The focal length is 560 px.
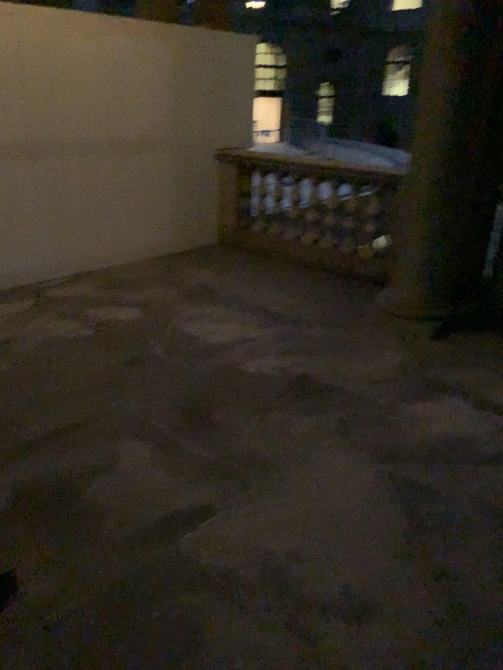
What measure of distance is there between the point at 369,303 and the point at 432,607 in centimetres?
284

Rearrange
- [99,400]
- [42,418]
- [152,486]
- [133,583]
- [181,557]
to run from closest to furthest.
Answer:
[133,583]
[181,557]
[152,486]
[42,418]
[99,400]

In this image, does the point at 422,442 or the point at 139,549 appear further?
the point at 422,442

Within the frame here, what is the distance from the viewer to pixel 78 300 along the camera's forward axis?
4.41m

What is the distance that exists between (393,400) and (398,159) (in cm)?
172

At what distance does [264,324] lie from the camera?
403 centimetres

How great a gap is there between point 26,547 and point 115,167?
371cm

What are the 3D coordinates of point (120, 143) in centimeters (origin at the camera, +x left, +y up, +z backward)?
(115, 163, -492)

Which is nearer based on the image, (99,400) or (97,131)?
(99,400)

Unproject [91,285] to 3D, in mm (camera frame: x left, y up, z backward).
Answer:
(1368, 365, -4785)

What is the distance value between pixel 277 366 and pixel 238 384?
1.12 ft

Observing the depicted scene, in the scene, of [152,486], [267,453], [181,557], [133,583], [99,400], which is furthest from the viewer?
[99,400]

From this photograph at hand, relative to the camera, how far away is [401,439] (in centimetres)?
276

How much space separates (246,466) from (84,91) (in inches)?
141

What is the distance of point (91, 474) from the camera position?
242cm

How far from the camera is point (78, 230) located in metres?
4.90

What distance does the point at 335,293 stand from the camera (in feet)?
15.2

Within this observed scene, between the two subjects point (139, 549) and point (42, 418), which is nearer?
point (139, 549)

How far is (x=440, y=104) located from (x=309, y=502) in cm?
268

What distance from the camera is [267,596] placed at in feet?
6.05

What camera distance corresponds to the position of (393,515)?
7.40 ft

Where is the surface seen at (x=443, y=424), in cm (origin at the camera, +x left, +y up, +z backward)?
(-100, -50, -289)

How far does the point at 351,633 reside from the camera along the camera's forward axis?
5.73ft
